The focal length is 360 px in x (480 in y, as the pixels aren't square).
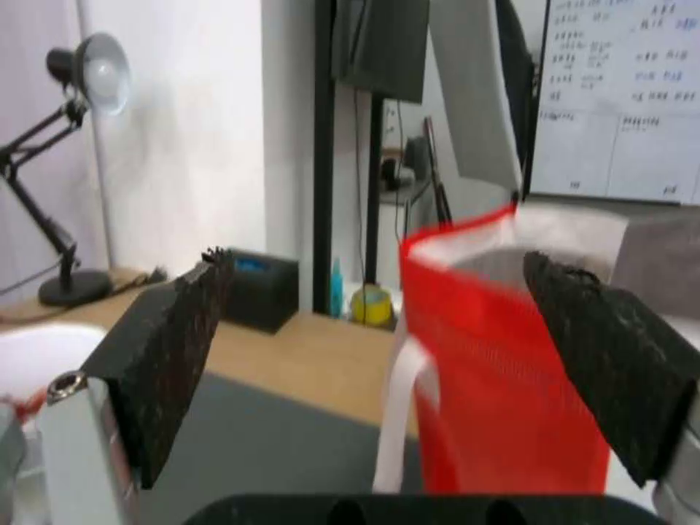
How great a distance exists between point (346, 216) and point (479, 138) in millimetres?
818

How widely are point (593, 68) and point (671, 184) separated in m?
0.799

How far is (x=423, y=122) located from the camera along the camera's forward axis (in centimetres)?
274.5

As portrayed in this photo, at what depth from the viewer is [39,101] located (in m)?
0.929

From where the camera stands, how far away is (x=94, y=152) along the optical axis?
0.979 meters

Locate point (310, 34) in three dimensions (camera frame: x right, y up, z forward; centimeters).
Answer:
(-11.1, 48.7, 100.5)

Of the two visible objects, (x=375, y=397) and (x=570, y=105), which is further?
(x=570, y=105)

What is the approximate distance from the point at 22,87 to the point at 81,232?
0.310 m

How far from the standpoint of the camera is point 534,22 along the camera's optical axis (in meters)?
2.520

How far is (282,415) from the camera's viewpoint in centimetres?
57.7

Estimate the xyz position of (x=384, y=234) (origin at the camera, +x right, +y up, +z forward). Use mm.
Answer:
(201, 122, 2058)

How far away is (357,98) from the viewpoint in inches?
49.24

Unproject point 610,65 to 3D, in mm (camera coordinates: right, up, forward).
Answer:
(1736, 981, 2325)

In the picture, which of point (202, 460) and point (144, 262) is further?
point (144, 262)

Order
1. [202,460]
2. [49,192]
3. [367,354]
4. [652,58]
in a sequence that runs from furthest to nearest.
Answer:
[652,58], [49,192], [367,354], [202,460]

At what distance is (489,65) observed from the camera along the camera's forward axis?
144.3cm

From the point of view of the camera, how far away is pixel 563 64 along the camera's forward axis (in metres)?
2.393

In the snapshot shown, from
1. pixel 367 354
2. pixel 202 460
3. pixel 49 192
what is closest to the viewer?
pixel 202 460

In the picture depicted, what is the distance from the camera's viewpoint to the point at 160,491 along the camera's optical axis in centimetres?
45.2

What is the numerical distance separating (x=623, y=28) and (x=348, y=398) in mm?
2743

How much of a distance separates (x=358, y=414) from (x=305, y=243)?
0.611 metres

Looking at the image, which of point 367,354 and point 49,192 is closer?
point 367,354

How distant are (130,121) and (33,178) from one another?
1.026 feet
